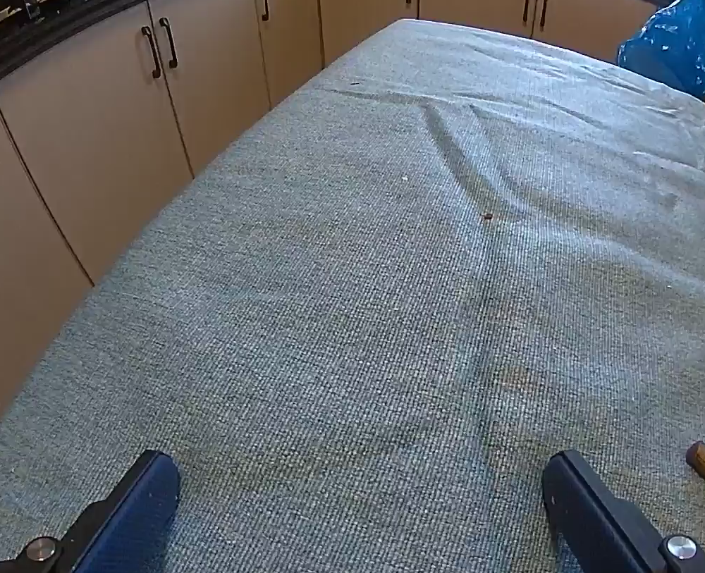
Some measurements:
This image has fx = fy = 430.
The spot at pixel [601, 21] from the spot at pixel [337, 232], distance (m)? About 1.341 meters.
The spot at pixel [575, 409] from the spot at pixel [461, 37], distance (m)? About 0.378 meters.
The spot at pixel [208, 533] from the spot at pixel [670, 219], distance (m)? About 0.246 meters.
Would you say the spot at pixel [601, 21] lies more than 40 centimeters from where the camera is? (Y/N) Y.
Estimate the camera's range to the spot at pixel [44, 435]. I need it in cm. About 11.4 centimeters.
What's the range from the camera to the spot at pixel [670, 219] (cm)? About 18.3 centimeters.
